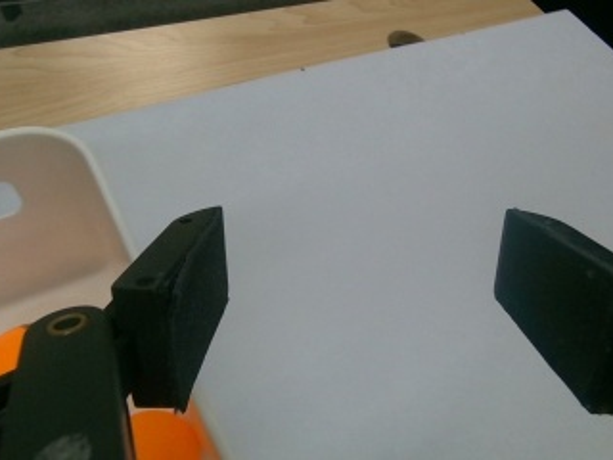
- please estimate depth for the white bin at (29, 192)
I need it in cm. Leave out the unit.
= 17
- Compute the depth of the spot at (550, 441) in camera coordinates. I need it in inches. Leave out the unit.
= 9
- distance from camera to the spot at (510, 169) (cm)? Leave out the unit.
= 34
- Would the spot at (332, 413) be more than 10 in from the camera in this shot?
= nope
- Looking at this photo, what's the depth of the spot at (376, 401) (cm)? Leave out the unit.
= 23
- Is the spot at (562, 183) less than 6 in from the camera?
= nope
